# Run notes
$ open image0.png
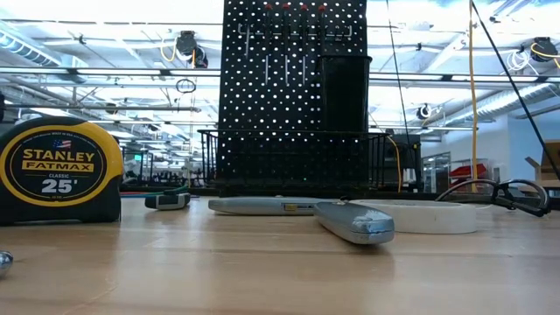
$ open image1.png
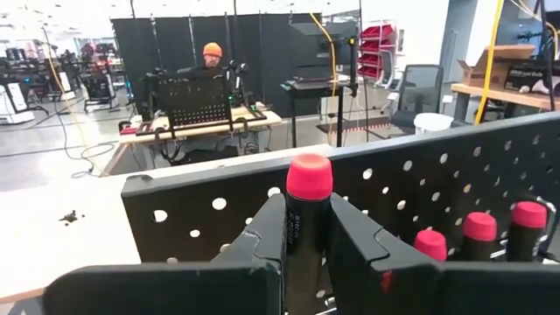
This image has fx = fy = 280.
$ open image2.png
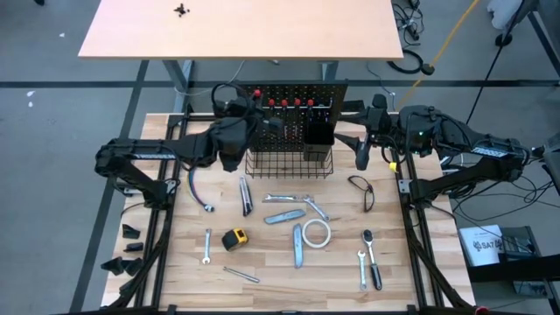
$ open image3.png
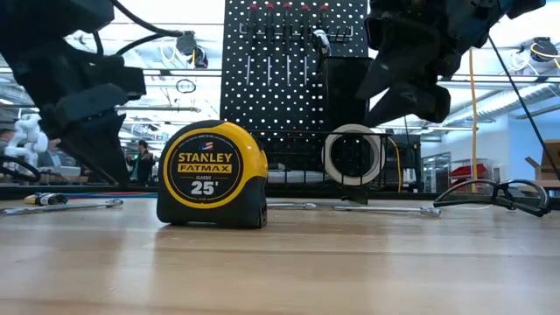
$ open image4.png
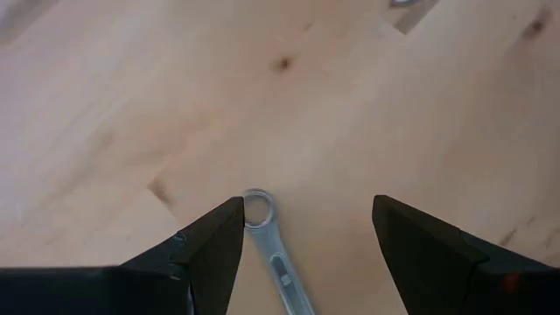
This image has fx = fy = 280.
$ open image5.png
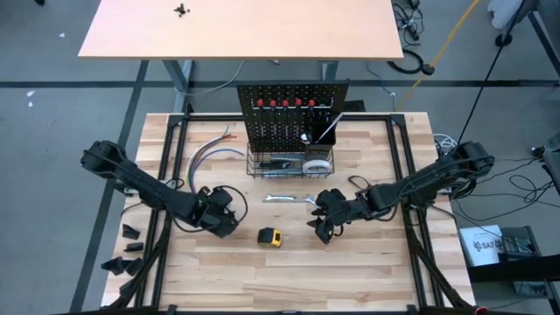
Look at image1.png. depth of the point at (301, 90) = 248.9 cm
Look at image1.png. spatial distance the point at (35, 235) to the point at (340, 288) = 110.4 cm
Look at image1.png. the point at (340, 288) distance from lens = 8.0 cm
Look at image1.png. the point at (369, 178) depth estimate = 14.8 cm
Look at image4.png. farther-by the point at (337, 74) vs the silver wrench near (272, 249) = 2.0 cm
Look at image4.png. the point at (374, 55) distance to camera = 15.8 cm
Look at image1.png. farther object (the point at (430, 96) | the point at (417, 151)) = the point at (430, 96)
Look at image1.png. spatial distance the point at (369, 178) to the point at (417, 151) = 3.1 cm
